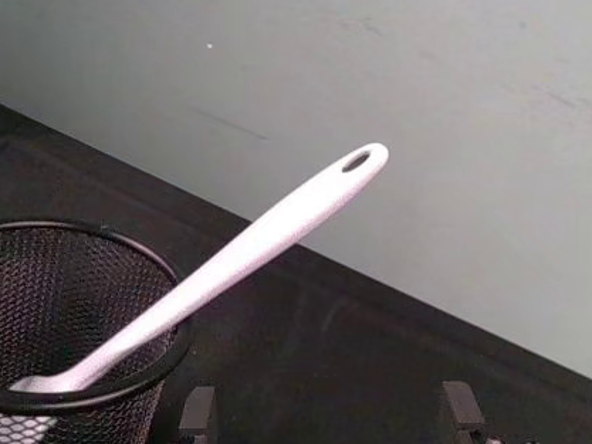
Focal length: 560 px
closest to lens, the spoon @ <250, 243> or the spot at pixel <63, 159> = the spoon @ <250, 243>
the spot at pixel <172, 413> compared to the spot at pixel <181, 117>, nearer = the spot at pixel <172, 413>
lens-to-spot at pixel <513, 212> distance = 69 centimeters
distance from the spoon @ <250, 243> to the spot at pixel <578, 426> = 29 centimeters
sensor-to-spot at pixel <210, 63> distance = 73 centimeters
the spot at pixel <122, 70>/the spot at pixel <578, 426> farther from lens = the spot at pixel <122, 70>
the spot at pixel <181, 117>–the spot at pixel <513, 212> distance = 46 centimeters
